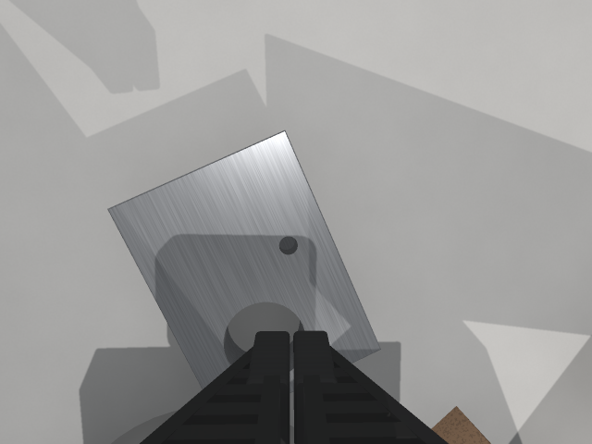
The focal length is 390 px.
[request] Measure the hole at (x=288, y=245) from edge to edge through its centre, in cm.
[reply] 0.7
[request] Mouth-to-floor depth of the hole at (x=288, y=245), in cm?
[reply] 1.0
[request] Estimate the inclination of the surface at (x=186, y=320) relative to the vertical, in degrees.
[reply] 90
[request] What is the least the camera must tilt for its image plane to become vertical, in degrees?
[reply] 81
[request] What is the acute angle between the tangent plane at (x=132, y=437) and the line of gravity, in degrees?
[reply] 1
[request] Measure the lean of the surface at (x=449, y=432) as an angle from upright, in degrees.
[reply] 0
